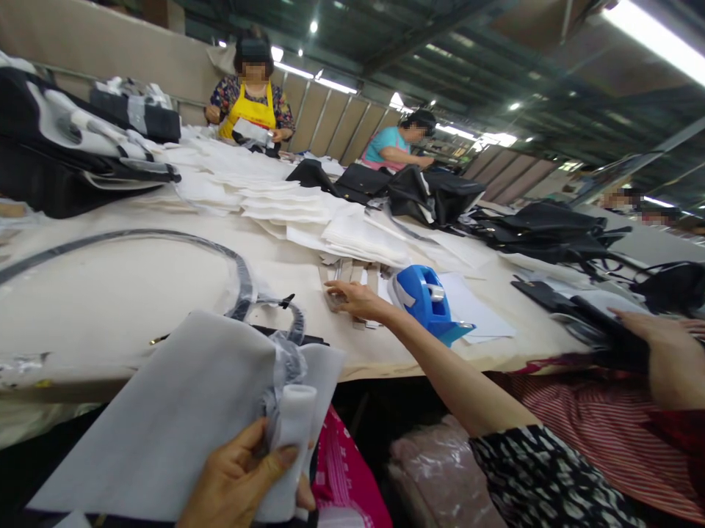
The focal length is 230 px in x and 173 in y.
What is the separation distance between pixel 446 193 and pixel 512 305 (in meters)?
0.600

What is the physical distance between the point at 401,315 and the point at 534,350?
46.4 centimetres

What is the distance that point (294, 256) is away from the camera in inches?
21.88

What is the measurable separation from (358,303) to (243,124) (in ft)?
4.687

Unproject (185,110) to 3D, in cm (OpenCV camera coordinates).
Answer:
(-138.4, -170.0, 166.2)

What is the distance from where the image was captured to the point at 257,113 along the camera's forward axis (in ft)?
3.975

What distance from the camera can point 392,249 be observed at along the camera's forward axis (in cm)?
61.3

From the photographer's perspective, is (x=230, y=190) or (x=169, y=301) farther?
(x=230, y=190)

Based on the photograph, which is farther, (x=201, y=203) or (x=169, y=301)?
(x=201, y=203)

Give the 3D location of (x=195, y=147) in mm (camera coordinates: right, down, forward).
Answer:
(-633, -625, 816)

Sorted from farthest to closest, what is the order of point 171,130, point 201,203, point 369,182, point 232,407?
point 369,182, point 171,130, point 201,203, point 232,407

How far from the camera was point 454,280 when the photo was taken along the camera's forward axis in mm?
733

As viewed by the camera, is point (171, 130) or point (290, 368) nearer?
point (290, 368)

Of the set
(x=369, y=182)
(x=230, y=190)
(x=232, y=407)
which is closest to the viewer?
(x=232, y=407)

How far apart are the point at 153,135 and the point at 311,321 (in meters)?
1.062

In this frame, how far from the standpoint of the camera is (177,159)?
703 millimetres

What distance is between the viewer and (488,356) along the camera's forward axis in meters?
0.547

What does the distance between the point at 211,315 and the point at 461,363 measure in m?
0.310

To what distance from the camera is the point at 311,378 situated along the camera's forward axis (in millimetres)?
282

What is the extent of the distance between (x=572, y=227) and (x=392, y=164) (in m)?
1.170

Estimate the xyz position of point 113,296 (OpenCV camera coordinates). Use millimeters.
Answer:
(-354, 64, 281)

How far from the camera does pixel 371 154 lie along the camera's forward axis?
1754mm

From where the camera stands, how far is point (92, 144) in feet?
1.079
